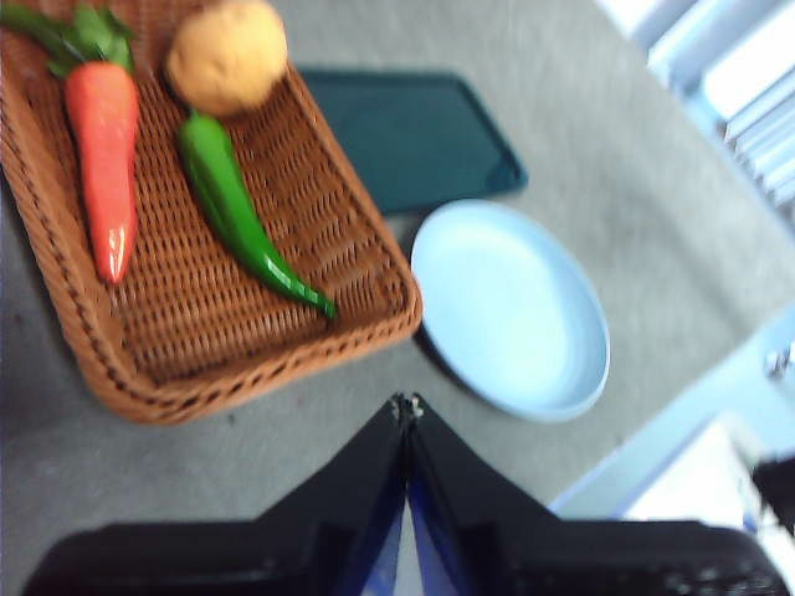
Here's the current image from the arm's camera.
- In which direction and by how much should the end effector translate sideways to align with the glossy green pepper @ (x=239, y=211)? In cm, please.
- Should be 10.5 cm left.
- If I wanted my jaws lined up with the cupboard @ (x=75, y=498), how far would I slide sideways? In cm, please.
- I don't see any cupboard in this image.
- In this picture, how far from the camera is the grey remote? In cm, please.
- I can't answer that: there isn't a grey remote in the photo.
